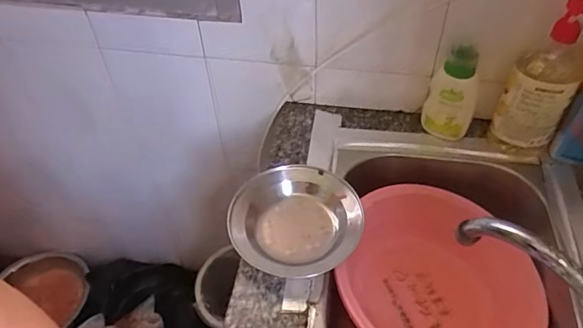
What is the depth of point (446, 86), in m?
0.740
